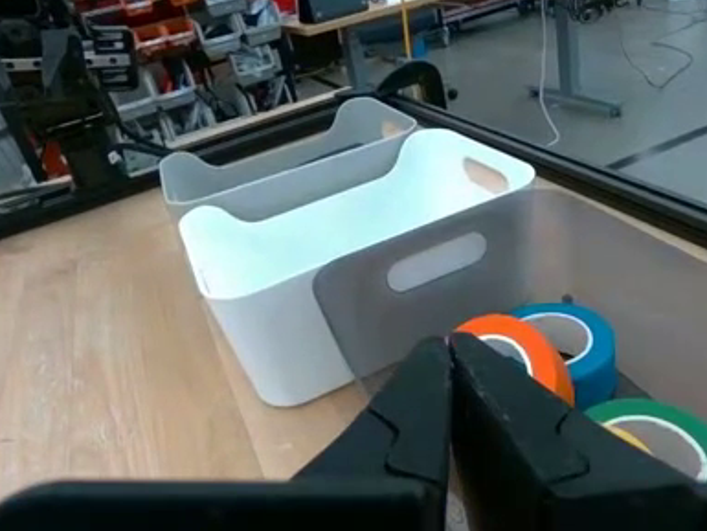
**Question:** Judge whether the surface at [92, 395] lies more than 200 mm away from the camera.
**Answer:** Yes.

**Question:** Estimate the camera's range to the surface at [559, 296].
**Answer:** 318 mm.

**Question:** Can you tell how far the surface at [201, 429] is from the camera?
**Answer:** 331 mm.

